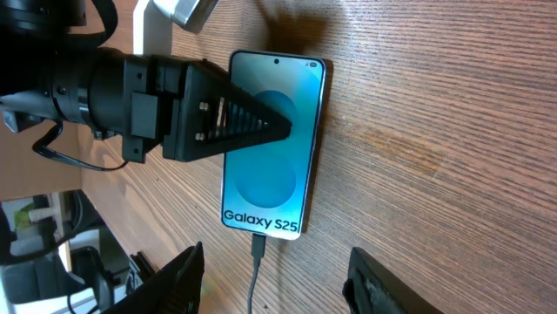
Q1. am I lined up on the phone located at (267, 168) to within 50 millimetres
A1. yes

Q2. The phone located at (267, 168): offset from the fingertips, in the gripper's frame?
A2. 7 millimetres to the left, 31 millimetres down and 128 millimetres forward

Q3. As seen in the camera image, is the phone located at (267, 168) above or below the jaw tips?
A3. above

